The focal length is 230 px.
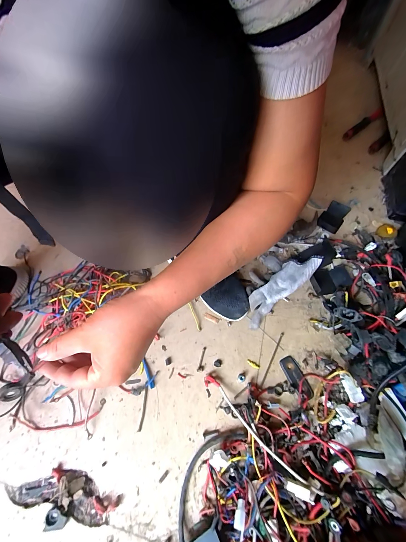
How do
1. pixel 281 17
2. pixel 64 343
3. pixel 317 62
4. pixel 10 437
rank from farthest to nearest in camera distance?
pixel 10 437
pixel 64 343
pixel 317 62
pixel 281 17

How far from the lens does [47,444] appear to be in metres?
0.40

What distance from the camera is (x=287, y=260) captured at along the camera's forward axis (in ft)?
1.81

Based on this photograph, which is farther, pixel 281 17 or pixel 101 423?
pixel 101 423

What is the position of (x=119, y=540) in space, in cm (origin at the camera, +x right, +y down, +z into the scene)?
(-12.8, 41.3, 34.9)

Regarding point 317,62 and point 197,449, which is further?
point 197,449

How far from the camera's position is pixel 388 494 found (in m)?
0.34

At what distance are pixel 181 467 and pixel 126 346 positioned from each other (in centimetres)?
32.5

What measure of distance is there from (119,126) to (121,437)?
0.52 metres

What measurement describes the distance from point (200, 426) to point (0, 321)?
356mm

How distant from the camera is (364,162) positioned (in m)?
0.73

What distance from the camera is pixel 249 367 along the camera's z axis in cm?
45.7

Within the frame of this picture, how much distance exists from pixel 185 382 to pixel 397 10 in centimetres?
142.2

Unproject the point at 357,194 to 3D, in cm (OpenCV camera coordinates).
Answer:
(45.1, -22.3, 66.7)

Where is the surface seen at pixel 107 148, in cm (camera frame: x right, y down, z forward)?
(-15.0, -19.1, 35.6)

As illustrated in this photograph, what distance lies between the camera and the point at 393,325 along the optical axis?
0.43 meters

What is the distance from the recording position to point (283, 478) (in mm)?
354

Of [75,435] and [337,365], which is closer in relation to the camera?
[75,435]

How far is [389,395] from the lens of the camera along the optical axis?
1.322 feet

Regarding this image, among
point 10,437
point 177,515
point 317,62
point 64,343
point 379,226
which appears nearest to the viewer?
point 317,62

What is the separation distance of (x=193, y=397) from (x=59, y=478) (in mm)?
249

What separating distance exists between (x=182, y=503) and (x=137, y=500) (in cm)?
7.3

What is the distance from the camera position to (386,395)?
40.6cm
